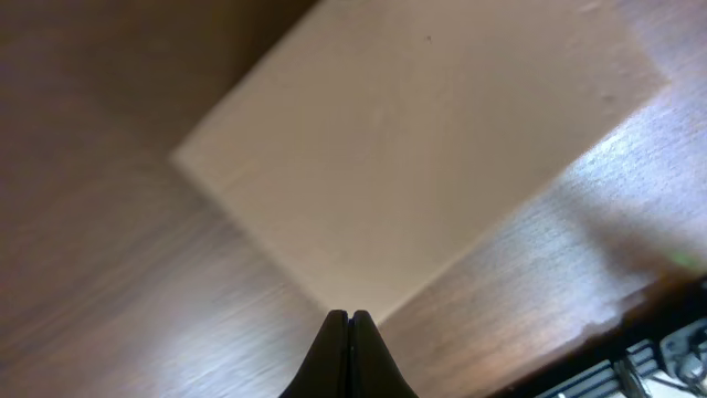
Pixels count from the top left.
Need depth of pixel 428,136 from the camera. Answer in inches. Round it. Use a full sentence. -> The scene depth at pixel 428,136 is 6 in.
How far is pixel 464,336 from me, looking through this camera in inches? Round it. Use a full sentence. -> Pixel 464,336 sits 14 in from the camera.
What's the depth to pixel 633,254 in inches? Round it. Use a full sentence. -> From the lens, pixel 633,254 is about 14 in away.
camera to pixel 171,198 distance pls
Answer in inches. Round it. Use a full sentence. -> The z-distance from the camera to pixel 171,198 is 11 in.
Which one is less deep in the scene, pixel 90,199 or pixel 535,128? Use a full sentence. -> Comparing how far pixel 90,199 and pixel 535,128 are from the camera, the nearer is pixel 535,128.
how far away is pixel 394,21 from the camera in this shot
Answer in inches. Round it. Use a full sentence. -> Measured from the camera, pixel 394,21 is 6 in away.
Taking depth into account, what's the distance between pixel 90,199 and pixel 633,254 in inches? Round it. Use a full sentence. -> The 3D distance between pixel 90,199 and pixel 633,254 comes to 19 in.
